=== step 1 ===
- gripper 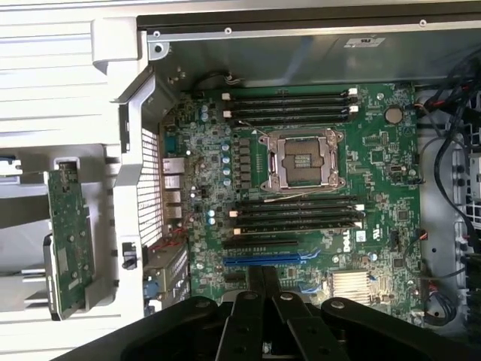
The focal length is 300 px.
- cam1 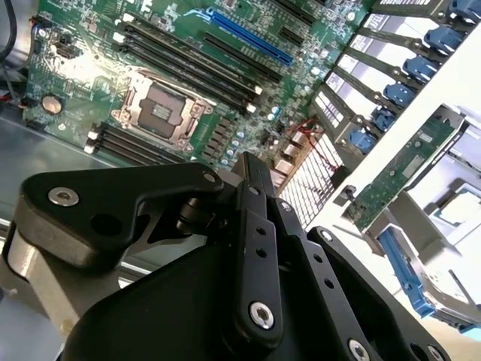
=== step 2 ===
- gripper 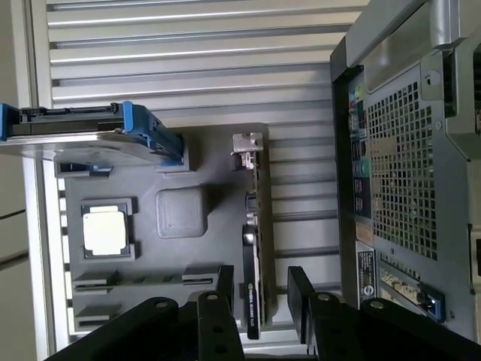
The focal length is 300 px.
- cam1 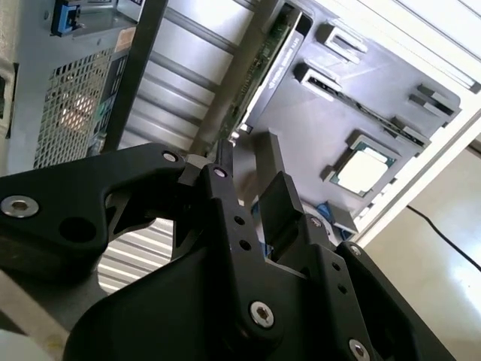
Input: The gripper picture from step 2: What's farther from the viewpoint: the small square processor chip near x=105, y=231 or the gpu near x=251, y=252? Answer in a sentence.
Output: The small square processor chip sits farther back.
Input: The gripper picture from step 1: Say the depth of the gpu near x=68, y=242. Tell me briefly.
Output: 31.8 cm, roughly.
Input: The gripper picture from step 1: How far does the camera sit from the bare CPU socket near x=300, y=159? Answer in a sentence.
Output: I'd say 35.5 cm.
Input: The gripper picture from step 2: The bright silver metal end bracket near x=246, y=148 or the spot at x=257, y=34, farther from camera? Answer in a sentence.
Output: I think the spot at x=257, y=34.
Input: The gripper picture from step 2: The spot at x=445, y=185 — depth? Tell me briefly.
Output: About 16.3 cm from the camera.
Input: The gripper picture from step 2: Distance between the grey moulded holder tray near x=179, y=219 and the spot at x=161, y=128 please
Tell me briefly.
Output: About 7.1 cm, straight-line.
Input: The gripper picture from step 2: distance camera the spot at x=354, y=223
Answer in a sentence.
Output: Its depth is about 29.9 cm.
